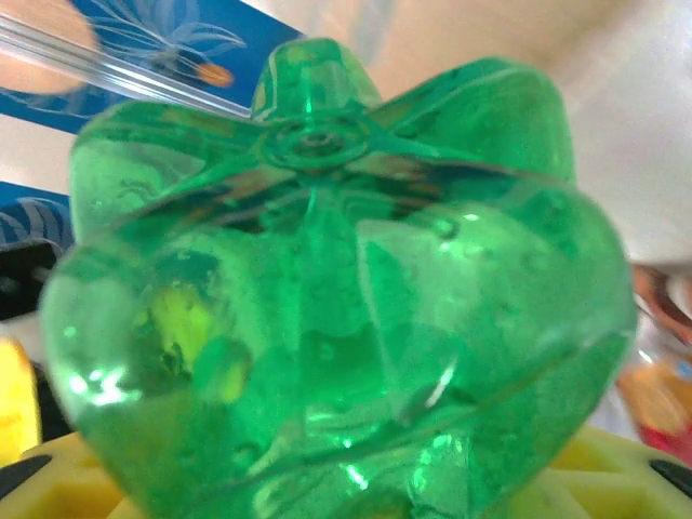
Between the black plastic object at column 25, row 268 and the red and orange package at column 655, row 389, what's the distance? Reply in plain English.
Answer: approx 0.426 m
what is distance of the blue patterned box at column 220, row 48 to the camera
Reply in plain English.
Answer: Roughly 0.700 m from the viewpoint.
